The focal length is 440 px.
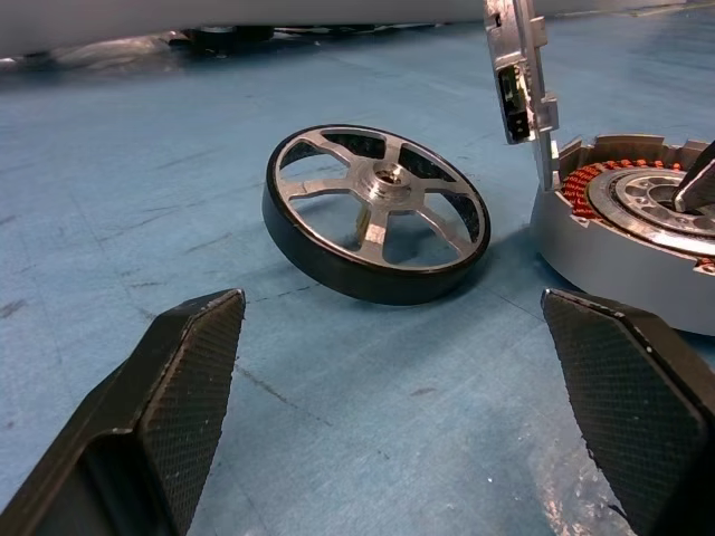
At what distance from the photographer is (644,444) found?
0.07 m

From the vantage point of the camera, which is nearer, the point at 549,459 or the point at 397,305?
the point at 549,459

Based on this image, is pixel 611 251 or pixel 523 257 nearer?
pixel 611 251

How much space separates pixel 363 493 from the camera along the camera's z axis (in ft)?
0.33

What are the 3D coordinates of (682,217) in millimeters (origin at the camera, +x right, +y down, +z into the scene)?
(108, -18, 144)

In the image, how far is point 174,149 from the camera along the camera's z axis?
0.26 m

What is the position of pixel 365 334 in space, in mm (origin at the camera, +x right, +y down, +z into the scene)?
(3, 20, 140)

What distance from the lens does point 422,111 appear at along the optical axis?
0.33 meters

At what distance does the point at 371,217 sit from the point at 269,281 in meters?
0.04

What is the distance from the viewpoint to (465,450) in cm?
10.8

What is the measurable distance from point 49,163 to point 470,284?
0.23 m

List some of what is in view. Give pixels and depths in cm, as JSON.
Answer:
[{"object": "housing", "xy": [626, 241], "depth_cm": 13.5}, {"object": "lid", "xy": [521, 84], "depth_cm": 14.6}, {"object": "rotor", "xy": [378, 212], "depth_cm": 15.0}]

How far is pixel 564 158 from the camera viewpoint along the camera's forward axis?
17.4cm

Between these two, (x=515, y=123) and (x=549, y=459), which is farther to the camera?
(x=515, y=123)

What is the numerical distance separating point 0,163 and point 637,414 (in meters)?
0.30

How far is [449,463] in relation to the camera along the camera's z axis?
0.11 m

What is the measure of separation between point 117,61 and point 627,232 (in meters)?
0.47

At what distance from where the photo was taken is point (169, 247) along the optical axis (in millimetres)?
175
